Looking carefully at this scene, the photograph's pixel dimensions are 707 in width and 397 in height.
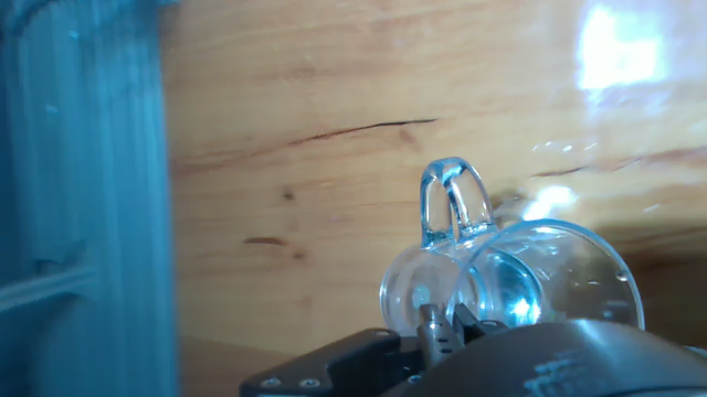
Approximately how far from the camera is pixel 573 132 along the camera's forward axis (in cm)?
44.6

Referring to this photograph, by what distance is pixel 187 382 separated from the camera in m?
0.702

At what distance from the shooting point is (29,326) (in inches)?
33.49

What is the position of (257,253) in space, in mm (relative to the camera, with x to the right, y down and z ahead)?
(-127, 65, 619)

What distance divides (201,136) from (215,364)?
1.000 ft

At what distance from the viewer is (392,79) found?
514mm

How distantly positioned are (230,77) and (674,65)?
0.460 meters

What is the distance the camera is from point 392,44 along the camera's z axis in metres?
0.509

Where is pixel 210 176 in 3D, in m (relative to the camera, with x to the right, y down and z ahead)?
(-0.192, -0.030, 0.639)

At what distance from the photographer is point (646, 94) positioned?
1.369ft

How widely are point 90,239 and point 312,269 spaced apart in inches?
15.63

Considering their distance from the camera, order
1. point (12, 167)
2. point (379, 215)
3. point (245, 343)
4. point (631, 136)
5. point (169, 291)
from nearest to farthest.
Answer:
1. point (631, 136)
2. point (379, 215)
3. point (245, 343)
4. point (169, 291)
5. point (12, 167)

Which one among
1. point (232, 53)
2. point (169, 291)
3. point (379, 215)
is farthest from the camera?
point (169, 291)

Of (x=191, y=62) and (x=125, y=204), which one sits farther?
(x=125, y=204)

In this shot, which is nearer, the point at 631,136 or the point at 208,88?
the point at 631,136

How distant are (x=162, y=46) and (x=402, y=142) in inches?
14.01

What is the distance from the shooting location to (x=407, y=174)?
520mm

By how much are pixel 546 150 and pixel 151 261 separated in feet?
1.783

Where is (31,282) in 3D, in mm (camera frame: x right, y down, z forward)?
(-459, 115, 698)

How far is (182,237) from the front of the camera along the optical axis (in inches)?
26.53

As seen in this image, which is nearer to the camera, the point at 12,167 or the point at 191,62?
the point at 191,62

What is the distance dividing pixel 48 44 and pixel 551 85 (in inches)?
28.50

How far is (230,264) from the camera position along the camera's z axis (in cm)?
64.1
